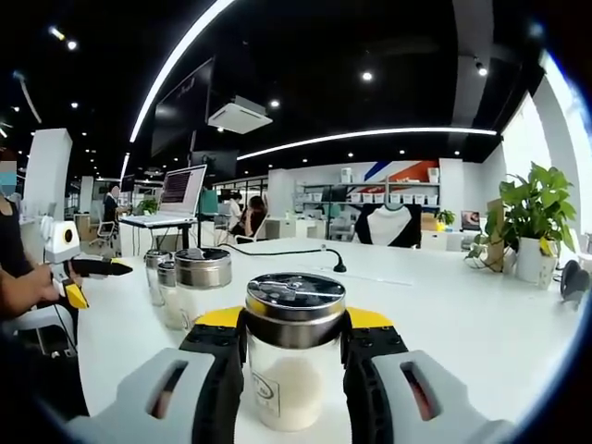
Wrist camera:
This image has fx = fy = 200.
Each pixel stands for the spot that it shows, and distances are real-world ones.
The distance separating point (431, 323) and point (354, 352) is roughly 27.0 cm.
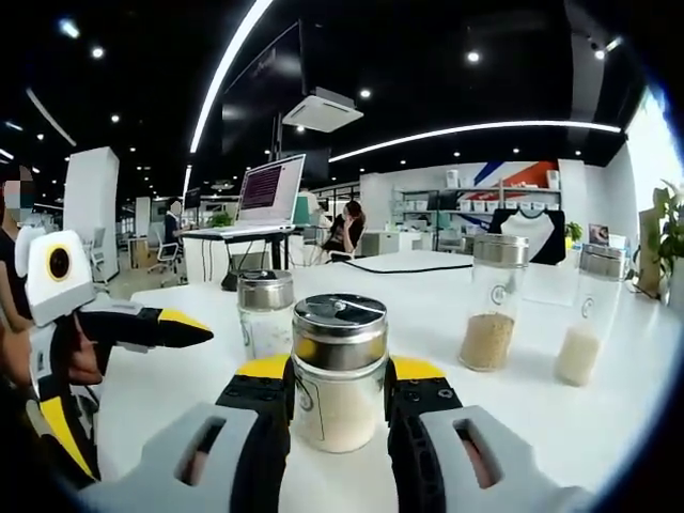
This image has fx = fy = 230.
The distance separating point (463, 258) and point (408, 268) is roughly 37.3 cm.
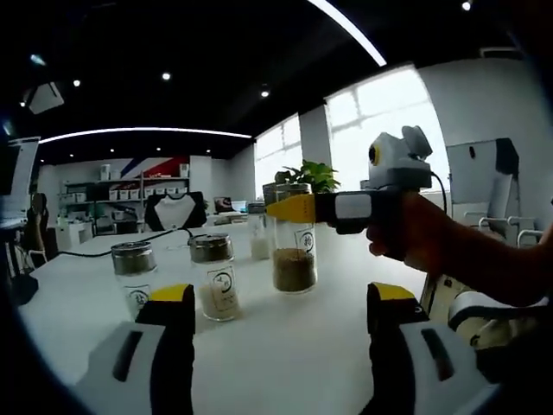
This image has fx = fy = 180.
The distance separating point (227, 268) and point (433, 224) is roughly 20.2 cm.
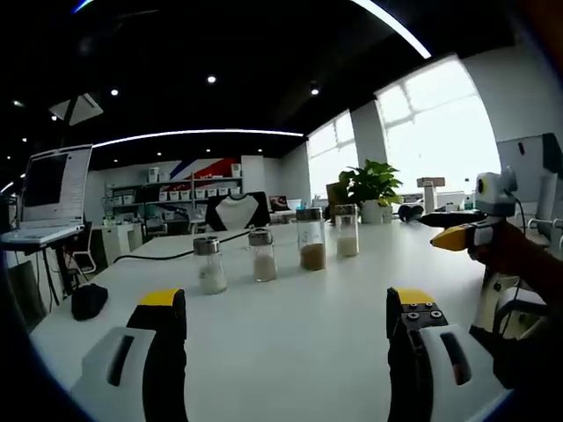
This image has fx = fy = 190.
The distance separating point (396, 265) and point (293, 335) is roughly 25.5 cm.
